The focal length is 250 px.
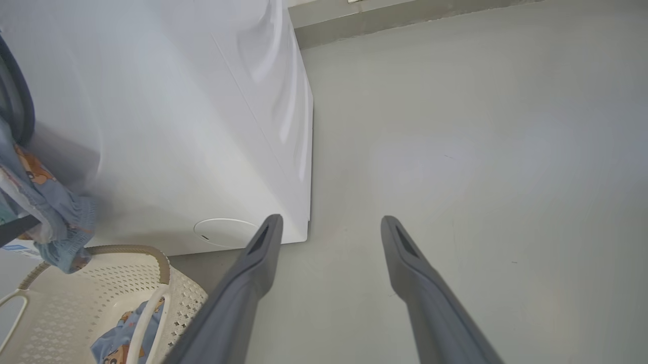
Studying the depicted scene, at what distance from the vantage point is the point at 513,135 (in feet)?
1.504

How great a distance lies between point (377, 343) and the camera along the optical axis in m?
0.322

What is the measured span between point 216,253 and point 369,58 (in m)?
0.661

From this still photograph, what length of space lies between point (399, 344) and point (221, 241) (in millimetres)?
309

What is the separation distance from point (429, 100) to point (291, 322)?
0.530m

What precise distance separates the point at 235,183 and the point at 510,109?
0.546 meters

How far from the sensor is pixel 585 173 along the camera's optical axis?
15.03 inches

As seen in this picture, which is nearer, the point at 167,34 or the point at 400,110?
the point at 167,34

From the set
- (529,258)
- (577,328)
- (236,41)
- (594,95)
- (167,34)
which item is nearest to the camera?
(167,34)

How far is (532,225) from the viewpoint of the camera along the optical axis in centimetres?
36.0

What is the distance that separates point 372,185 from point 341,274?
172 mm

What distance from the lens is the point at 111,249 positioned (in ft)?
1.124

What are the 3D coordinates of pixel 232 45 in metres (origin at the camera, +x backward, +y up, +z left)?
(-0.235, 0.133, 0.090)

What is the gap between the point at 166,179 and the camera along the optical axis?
0.272 m

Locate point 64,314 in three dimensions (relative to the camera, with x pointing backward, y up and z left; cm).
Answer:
(-38.9, -22.6, 44.7)

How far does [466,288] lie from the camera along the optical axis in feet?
1.096

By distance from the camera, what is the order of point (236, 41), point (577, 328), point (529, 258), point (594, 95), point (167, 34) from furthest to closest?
point (594, 95) → point (529, 258) → point (577, 328) → point (236, 41) → point (167, 34)

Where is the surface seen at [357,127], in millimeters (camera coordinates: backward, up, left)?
(-571, 127, -73)

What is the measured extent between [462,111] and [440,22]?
1.394ft

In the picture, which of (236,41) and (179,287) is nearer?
(236,41)

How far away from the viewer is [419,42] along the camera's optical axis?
71.4cm

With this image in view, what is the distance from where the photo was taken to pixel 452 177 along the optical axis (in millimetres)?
438
